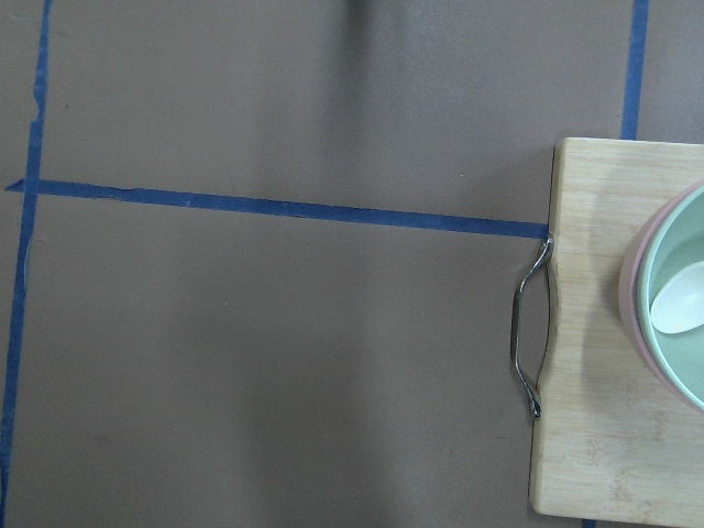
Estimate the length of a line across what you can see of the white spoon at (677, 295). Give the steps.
True size ≈ 3.5 cm
Endpoints: (677, 272), (677, 332)
Size in pixels = 332 - 272 = 60 px
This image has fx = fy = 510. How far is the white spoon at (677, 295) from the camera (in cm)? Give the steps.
Depth = focal length × true size / size in pixels = 510 × 3.5 / 60 = 29.8 cm
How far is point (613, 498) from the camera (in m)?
0.32
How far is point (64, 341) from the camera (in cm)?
35.6
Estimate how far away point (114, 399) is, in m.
0.35
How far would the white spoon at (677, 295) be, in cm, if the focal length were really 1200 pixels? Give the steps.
Depth = focal length × true size / size in pixels = 1200 × 3.5 / 60 = 70.0 cm
